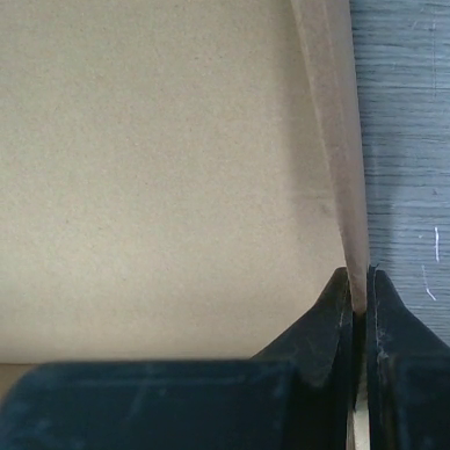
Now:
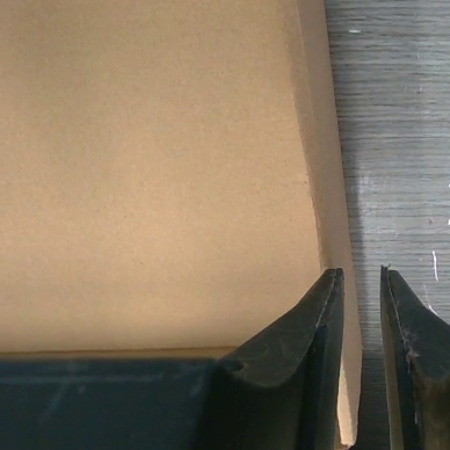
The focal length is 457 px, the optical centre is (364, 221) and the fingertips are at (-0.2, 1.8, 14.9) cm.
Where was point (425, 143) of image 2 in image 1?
[434, 96]
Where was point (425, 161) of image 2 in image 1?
[433, 119]
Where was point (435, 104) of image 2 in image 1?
out of view
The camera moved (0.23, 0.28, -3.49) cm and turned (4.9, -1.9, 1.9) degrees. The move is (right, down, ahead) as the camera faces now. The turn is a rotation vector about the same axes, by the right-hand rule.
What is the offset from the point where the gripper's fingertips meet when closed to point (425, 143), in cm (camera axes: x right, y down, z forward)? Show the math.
Match in image 1: (434, 96)
Lens distortion: small
Without the rotation = (434, 96) rotated by (-4.9, 1.9, -1.9) degrees = (445, 134)
Disparity in x = 445 - 425 = 20 px
Pixels from centre = 445 - 364 = 81 px
Depth = (focal length * move right - pixels from centre * move ahead) / disparity = (457 * 0.23 - 81 * (-3.49)) / 20 = (105.11 - (-282.69)) / 20 = 387.8 / 20 = 19.4 cm
Right of the camera = (x - centre x) * depth / focal length = (425 - 364) * 19.4 / 457 = 2.6 cm
Down from the camera = (y - centre y) * depth / focal length = (143 - 221) * 19.4 / 457 = -3.3 cm
Offset = (right, down, depth) - fingertips = (2.6, -3.3, 19.4) - (-0.2, 1.8, 14.9) = (2.8, -5.1, 4.5) cm
Would the fingertips close on that exact spot? no
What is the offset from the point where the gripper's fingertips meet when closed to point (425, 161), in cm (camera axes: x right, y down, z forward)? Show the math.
Match in image 1: (433, 119)
Lens distortion: small
Without the rotation = (433, 119) rotated by (-4.9, 1.9, -1.9) degrees = (445, 156)
Disparity in x = 445 - 425 = 20 px
Pixels from centre = 445 - 364 = 81 px
Depth = (focal length * move right - pixels from centre * move ahead) / disparity = (457 * 0.23 - 81 * (-3.49)) / 20 = (105.11 - (-282.69)) / 20 = 387.8 / 20 = 19.4 cm
Right of the camera = (x - centre x) * depth / focal length = (425 - 364) * 19.4 / 457 = 2.6 cm
Down from the camera = (y - centre y) * depth / focal length = (161 - 221) * 19.4 / 457 = -2.5 cm
Offset = (right, down, depth) - fingertips = (2.6, -2.5, 19.4) - (-0.2, 1.8, 14.9) = (2.8, -4.3, 4.5) cm
Would the fingertips close on that exact spot? no
